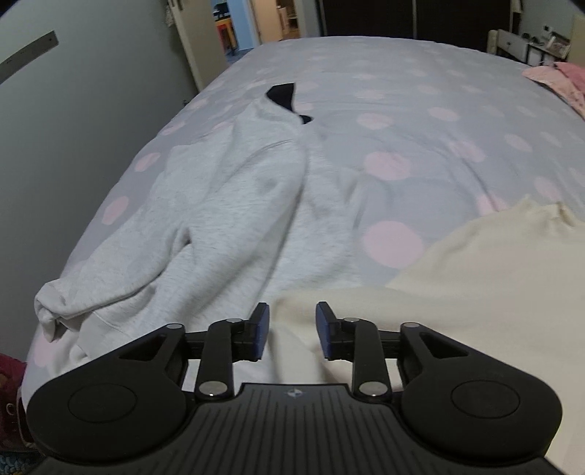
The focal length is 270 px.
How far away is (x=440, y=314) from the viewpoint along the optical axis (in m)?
0.238

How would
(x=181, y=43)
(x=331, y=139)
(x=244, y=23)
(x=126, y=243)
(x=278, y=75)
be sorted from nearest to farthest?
(x=126, y=243) < (x=331, y=139) < (x=278, y=75) < (x=181, y=43) < (x=244, y=23)

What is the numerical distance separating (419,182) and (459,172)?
8.1 centimetres

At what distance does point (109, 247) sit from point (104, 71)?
4.696 ft

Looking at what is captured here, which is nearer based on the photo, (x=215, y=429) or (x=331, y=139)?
(x=215, y=429)

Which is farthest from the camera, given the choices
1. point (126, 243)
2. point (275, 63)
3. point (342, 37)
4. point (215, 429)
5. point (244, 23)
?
point (244, 23)

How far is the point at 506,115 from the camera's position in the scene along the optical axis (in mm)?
479

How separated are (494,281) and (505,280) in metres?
0.016

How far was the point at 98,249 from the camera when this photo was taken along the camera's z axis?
318mm

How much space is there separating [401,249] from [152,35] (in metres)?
1.938

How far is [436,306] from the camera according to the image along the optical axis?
243 mm

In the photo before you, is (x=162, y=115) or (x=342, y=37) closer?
(x=342, y=37)

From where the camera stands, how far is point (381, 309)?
223 mm

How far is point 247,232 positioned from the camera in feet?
0.813

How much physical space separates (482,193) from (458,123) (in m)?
0.221

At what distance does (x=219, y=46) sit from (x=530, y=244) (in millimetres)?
2423

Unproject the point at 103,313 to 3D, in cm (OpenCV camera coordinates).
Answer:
(-22.6, 8.0, 25.0)

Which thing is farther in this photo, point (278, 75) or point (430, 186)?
point (278, 75)

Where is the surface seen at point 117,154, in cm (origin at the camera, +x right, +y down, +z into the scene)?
(-103.6, -51.9, 125.4)

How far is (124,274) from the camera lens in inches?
10.96

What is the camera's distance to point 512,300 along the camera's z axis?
0.231 meters

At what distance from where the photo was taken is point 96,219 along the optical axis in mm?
428

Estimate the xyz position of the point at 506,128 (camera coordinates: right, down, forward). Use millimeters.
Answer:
(473, -263, 440)
